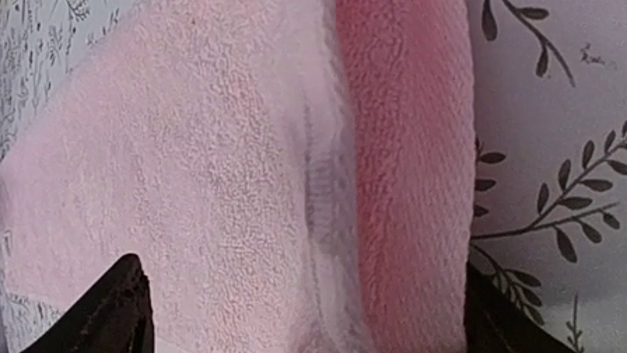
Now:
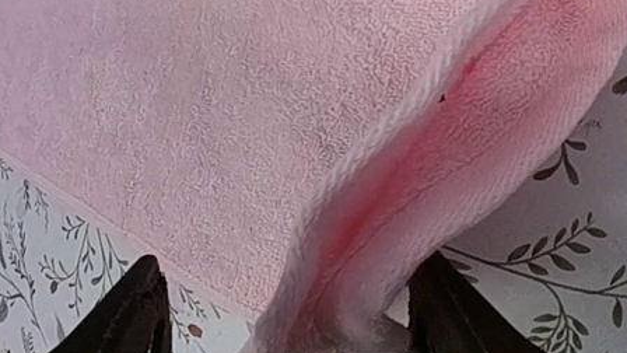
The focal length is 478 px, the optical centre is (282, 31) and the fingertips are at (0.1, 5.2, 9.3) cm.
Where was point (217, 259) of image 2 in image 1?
[184, 322]
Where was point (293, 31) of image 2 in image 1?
[170, 88]
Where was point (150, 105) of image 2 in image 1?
[112, 205]
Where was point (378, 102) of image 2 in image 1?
[239, 119]
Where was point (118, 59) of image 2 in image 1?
[86, 176]
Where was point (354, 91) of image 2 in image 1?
[220, 118]
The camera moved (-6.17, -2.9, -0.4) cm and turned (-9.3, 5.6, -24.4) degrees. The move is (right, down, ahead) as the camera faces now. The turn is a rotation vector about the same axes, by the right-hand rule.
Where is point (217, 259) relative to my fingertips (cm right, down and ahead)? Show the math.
Match in image 1: (184, 322)
Lens distortion: too large to triangulate
Depth ≈ 16.5 cm
Right of the camera ≈ -2.4 cm
Down from the camera ≈ 8.6 cm
Offset = (right, down, depth) − fingertips = (-2.4, 8.6, 16.5) − (0.1, 5.2, 9.3) = (-2.5, 3.4, 7.2) cm
Between the fingers? no
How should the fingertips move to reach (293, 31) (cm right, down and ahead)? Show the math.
Match in image 1: (170, 88)
Lens distortion: small
With the camera's turn undone = (170, 88) rotated by (9.3, -5.6, 24.4) degrees = (123, -50)
Shift in x = 123 − 293 = -170 px
Pixels from centre = 123 − 282 = -159 px
Depth = (focal length × move right − pixels from centre × move ahead) ÷ shift = (478 × (-6.17) − (-159) × (-0.4)) ÷ (-170) = (-2949.26 − 63.6) ÷ (-170) = -3012.86 ÷ (-170) = 17.7 cm
Right of the camera = (x − centre x) × depth ÷ focal length = (293 − 282) × 17.7 ÷ 478 = 0.4 cm
Down from the camera = (y − centre y) × depth ÷ focal length = (31 − 31) × 17.7 ÷ 478 = 0.0 cm
Offset = (right, down, depth) − fingertips = (0.4, 0.0, 17.7) − (0.1, 5.2, 9.3) = (0.3, -5.2, 8.4) cm
Between the fingers? no
